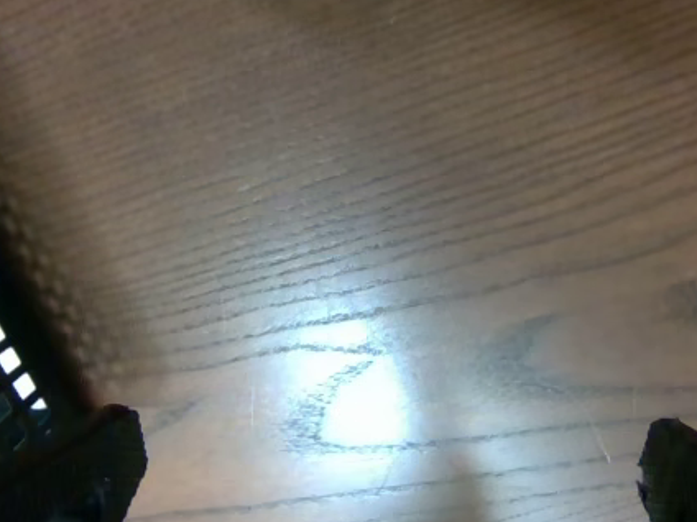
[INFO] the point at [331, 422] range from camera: 24.1 cm.
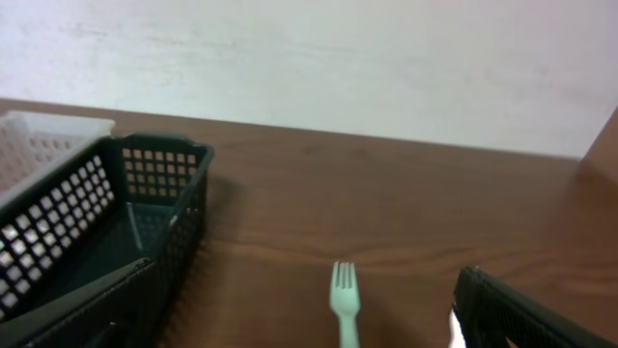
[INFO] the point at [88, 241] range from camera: 30.9 cm.
